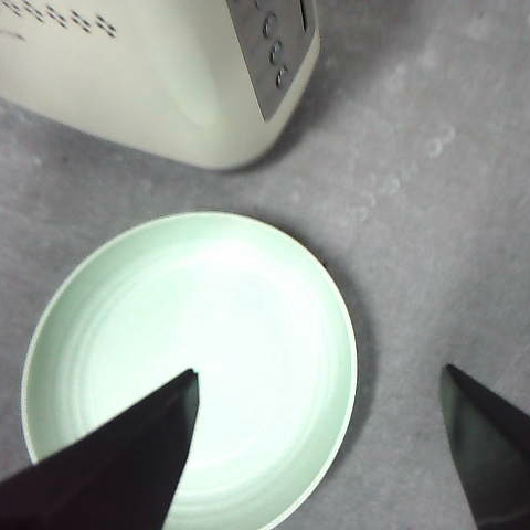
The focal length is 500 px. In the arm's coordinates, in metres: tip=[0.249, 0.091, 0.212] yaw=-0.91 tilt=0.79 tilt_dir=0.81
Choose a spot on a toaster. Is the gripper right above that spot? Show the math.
Toaster: at (191, 82)
Spot straight below the gripper: (362, 439)
Gap right in the image ≈ -0.080 m
Gap up in the image ≈ 0.168 m
Image right, in the arm's axes = (cos(yaw), sin(yaw)) = (cos(-0.91), sin(-0.91)) = (0.614, -0.790)
Image up, in the arm's axes = (-sin(yaw), cos(yaw)) = (0.790, 0.614)
Move = gap right × image right + gap up × image up = -0.080 × (0.614, -0.790) + 0.168 × (0.790, 0.614) = (0.084, 0.166) m
New position = tip + move = (0.249, 0.091) + (0.084, 0.166) = (0.333, 0.257) m
Distance to move = √(0.084² + 0.166²) = 0.186 m
Lined up (within 0.02 m)? 0.186 ≥ 0.02, so no
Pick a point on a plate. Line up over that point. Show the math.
Plate: at (213, 293)
Spot straight below the gripper: (362, 439)
Gap right in the image ≈ -0.096 m
Gap up in the image ≈ 0.091 m
Image right, in the arm's axes = (cos(yaw), sin(yaw)) = (cos(-0.91), sin(-0.91)) = (0.614, -0.790)
Image up, in the arm's axes = (-sin(yaw), cos(yaw)) = (0.790, 0.614)
Move = gap right × image right + gap up × image up = -0.096 × (0.614, -0.790) + 0.091 × (0.790, 0.614) = (0.013, 0.132) m
New position = tip + move = (0.249, 0.091) + (0.013, 0.132) = (0.262, 0.223) m
Distance to move = √(0.013² + 0.132²) = 0.133 m
Lined up before the move (within 0.02 m)? 0.133 ≥ 0.02, so no
